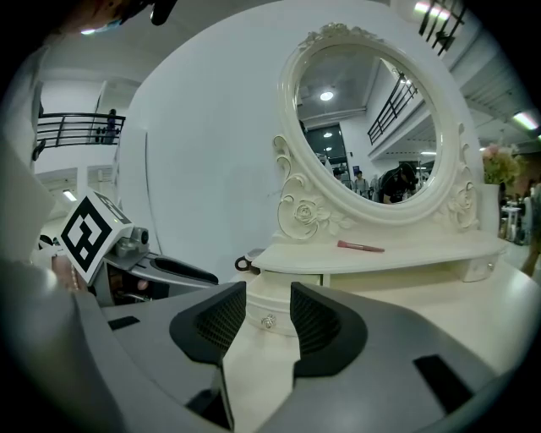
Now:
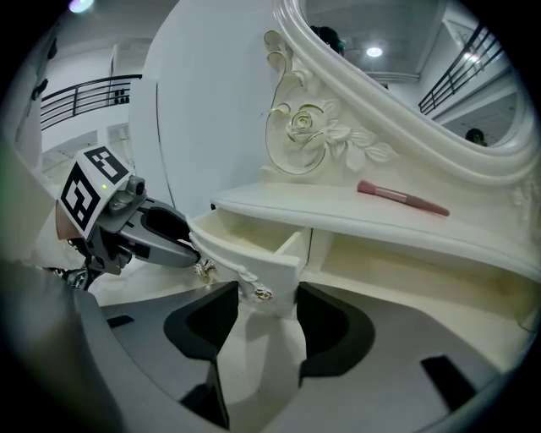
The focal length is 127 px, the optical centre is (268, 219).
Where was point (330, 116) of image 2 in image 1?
[319, 205]
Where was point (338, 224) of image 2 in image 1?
[336, 270]
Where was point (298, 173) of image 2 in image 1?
[302, 239]
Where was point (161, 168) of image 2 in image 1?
[150, 220]
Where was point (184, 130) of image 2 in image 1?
[185, 191]
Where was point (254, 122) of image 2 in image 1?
[263, 200]
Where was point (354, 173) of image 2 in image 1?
[334, 236]
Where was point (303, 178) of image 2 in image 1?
[305, 241]
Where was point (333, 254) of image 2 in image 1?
[331, 282]
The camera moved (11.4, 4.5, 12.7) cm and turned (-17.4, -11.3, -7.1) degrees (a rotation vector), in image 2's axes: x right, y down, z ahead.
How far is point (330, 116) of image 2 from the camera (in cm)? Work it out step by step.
In image 1: (319, 205)
Lens distortion: too large to triangulate
Estimated depth ≈ 14.9 cm
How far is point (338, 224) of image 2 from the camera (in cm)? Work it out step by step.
In image 1: (336, 270)
Lens distortion: too large to triangulate
Estimated depth ≈ 8.7 cm
